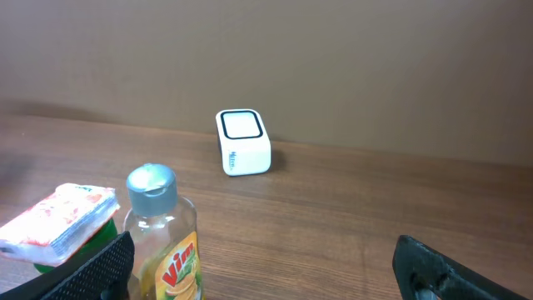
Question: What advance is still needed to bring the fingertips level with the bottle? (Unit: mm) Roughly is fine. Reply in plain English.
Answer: Looks like 74 millimeters.

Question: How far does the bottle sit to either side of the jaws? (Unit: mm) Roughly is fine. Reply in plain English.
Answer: Probably 71 millimeters left.

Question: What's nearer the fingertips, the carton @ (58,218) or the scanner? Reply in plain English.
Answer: Looks like the carton.

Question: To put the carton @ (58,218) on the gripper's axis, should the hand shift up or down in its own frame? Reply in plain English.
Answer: Shift down.

